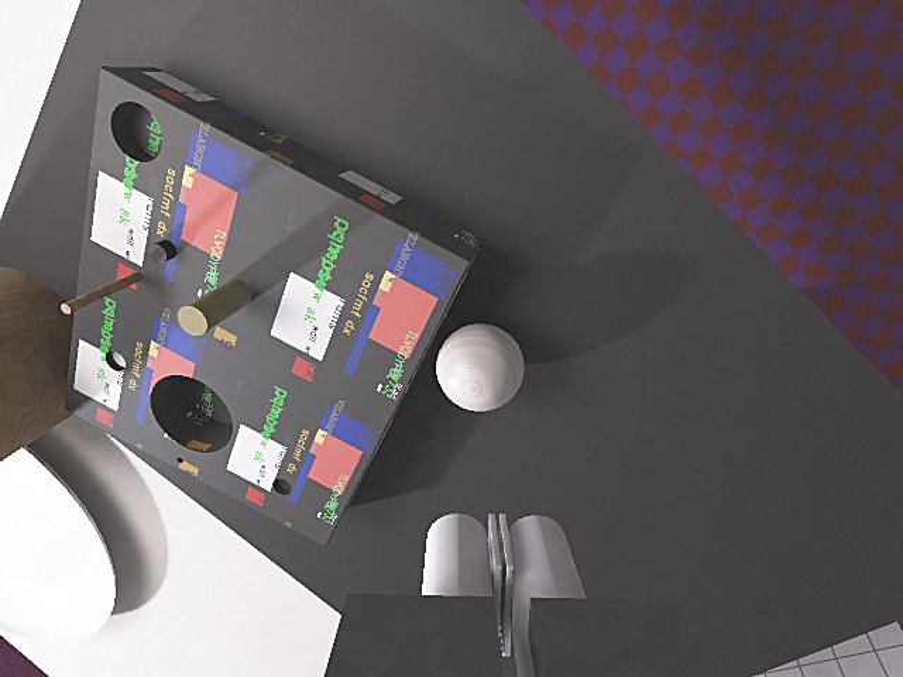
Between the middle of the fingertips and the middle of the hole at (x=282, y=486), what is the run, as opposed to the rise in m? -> roughly 0.186 m
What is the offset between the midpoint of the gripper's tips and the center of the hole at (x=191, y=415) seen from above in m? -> roughly 0.207 m
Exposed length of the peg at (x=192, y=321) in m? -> roughly 0.035 m
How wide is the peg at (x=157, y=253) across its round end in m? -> roughly 0.009 m
